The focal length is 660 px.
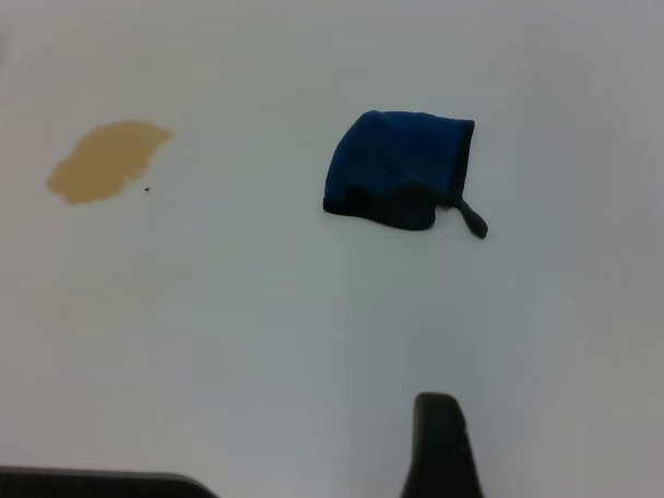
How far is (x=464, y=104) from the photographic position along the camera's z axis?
656mm

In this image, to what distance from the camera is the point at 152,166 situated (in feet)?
2.005

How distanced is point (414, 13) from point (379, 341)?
0.396 m

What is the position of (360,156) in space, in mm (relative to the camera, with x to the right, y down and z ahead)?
(27, -85, 612)

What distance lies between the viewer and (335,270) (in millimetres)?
551

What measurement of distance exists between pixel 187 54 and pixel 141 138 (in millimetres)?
120

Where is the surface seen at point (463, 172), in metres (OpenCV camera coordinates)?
(0.119, -0.070, 0.607)

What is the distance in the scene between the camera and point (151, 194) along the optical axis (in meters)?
0.594

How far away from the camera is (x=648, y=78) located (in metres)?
0.677

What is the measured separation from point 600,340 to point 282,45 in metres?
0.426

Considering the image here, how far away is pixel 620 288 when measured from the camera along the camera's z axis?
0.542 metres

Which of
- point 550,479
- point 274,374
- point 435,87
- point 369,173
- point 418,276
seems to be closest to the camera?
point 550,479

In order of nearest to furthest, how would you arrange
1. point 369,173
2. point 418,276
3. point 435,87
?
point 418,276 → point 369,173 → point 435,87

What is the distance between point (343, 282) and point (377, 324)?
0.047 meters

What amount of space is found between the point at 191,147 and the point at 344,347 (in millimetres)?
249

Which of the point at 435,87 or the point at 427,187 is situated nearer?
the point at 427,187

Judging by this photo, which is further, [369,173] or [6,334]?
[369,173]

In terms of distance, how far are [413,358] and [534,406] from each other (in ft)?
0.305

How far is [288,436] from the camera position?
0.474 meters

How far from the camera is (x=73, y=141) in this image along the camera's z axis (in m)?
0.627

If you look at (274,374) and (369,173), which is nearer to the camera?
(274,374)

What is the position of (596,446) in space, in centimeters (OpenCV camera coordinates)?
(18.6, 13.9, 47.2)

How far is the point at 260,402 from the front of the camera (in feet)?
1.599
